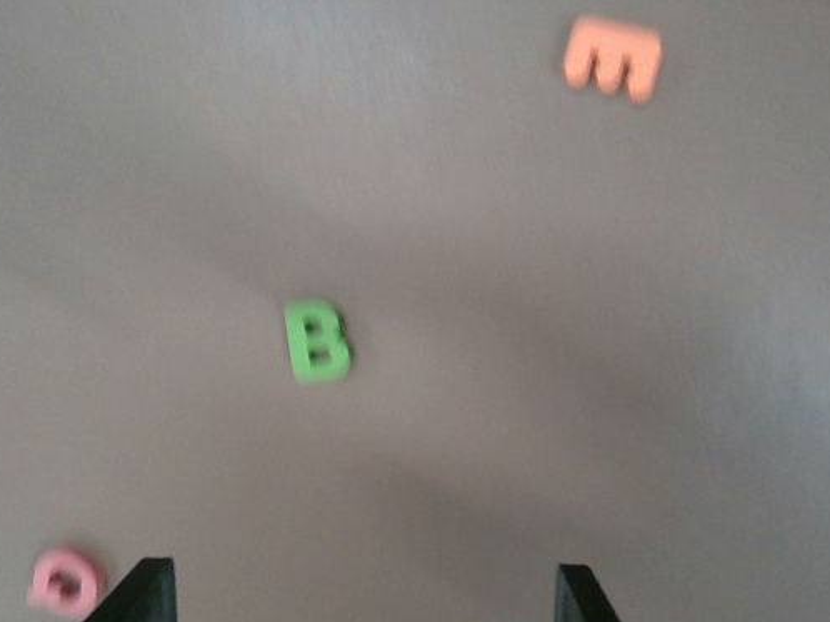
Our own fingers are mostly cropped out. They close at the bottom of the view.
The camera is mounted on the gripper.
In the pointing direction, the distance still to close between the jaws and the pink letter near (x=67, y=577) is 0.16 m.
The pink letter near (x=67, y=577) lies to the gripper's left.
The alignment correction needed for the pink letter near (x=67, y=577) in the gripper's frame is 0.16 m left and 0.07 m down.
